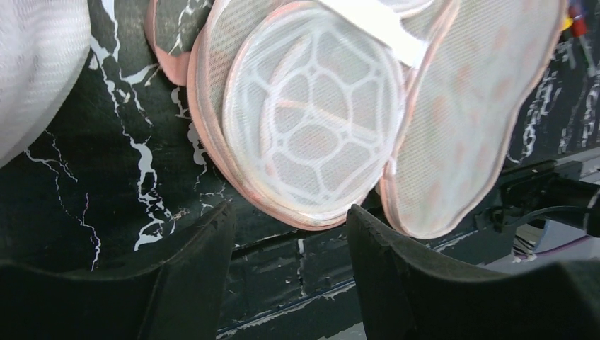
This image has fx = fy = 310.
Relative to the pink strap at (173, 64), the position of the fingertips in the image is lower.
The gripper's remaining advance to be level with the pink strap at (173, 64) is 3.2 in.
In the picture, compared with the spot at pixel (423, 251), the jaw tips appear higher.
